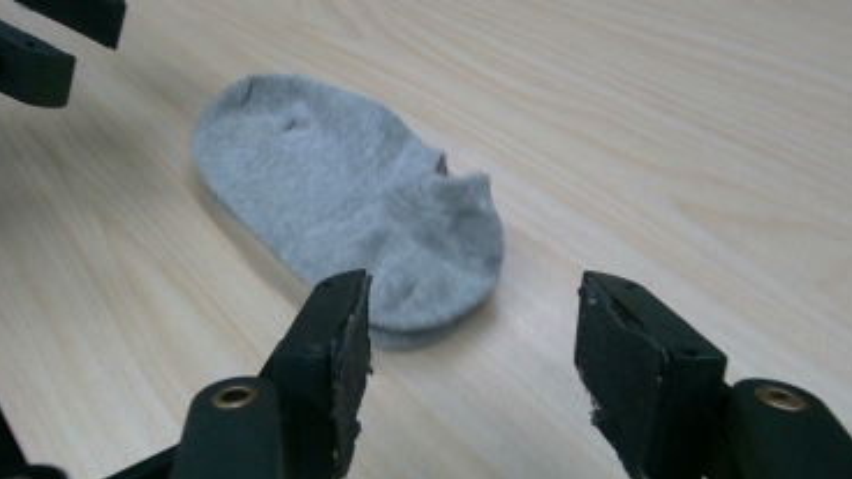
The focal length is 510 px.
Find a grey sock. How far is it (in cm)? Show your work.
Location: (329, 179)
Edges: (290, 267), (408, 130)
Size in the image = sqrt((408 - 290)**2 + (267 - 130)**2) = 181 px
Real size ~ 7.8 cm
Depth = focal length * real size / size in the image = 510 * 7.8 / 181 = 22.0 cm
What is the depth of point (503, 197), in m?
0.220
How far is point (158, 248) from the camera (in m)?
0.218
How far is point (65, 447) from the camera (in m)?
0.172
